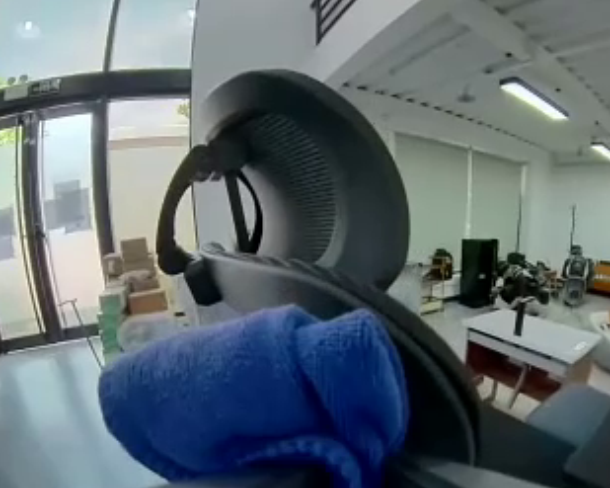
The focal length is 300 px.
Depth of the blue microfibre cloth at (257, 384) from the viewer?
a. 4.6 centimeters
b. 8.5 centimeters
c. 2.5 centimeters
b

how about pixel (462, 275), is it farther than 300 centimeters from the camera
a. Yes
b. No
a

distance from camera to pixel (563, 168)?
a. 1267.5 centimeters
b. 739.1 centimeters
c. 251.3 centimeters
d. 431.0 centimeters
d

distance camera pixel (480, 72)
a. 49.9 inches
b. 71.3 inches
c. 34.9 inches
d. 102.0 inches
d

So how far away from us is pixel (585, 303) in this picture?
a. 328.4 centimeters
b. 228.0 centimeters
a

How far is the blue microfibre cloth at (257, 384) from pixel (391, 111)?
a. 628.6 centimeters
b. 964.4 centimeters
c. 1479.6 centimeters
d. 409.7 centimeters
d

